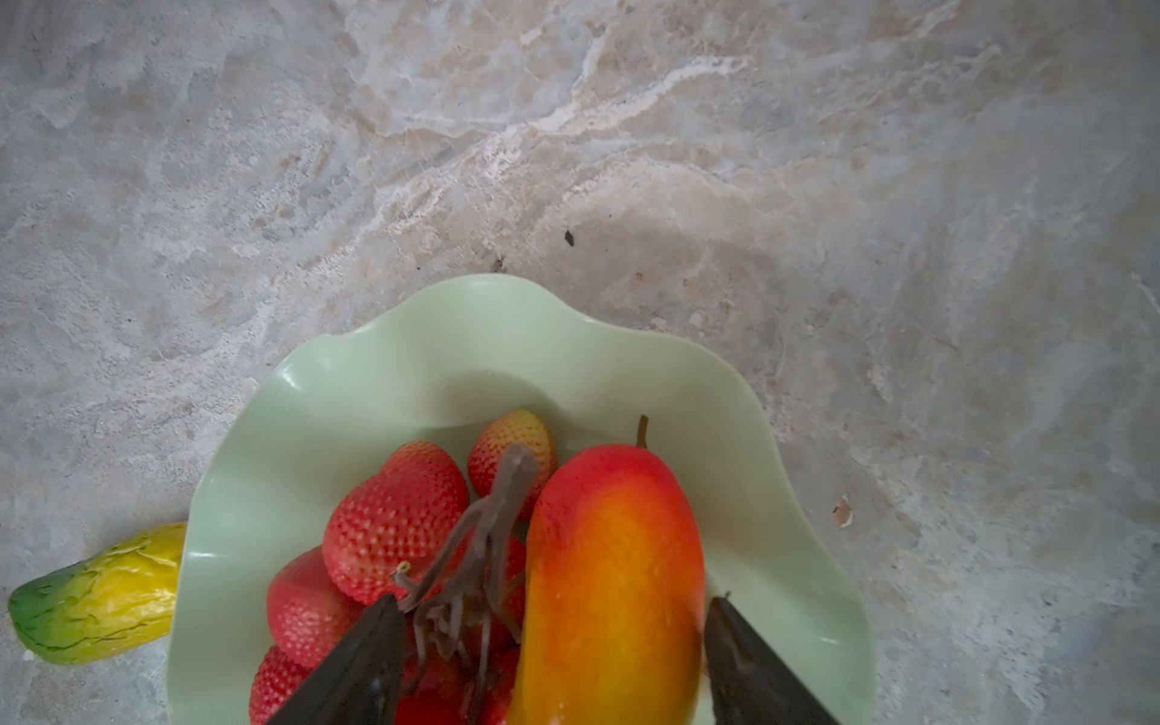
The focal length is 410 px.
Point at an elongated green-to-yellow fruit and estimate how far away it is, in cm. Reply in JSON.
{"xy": [86, 612], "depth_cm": 17.7}
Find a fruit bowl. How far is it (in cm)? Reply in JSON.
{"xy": [481, 348], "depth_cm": 14.3}
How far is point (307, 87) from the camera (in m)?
0.21
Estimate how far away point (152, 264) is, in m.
0.23
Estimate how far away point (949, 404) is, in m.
0.16
